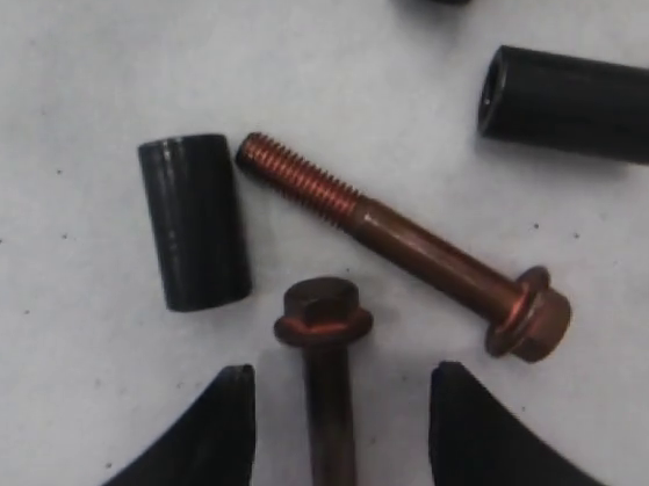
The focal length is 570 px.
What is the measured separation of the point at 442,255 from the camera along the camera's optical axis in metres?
0.118

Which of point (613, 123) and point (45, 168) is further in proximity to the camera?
point (45, 168)

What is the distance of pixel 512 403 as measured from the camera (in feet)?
0.435

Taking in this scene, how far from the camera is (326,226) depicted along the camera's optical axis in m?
0.127

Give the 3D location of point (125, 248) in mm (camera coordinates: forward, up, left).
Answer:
(130, -1, 45)

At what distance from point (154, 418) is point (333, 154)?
0.074m

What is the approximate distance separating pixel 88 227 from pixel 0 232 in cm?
2.0

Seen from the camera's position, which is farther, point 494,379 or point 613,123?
point 494,379

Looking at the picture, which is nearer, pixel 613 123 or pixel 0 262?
pixel 613 123

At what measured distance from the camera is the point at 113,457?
13.9 centimetres

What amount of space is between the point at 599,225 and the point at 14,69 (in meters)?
0.131

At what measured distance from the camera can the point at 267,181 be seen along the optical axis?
0.395 feet

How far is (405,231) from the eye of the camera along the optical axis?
119 mm

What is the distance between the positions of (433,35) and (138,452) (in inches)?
4.59

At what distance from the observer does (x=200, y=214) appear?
11.5 centimetres

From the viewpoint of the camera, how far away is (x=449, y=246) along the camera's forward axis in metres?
0.120

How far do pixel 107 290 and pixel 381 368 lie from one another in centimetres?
6.5

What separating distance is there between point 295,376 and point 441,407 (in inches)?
1.83

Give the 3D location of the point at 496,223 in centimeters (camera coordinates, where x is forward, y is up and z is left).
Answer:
(12.5, 0.4, -3.8)

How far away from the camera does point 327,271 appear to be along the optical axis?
12.9 centimetres

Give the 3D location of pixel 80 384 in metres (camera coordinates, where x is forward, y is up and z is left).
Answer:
(0.136, -0.033, 0.057)
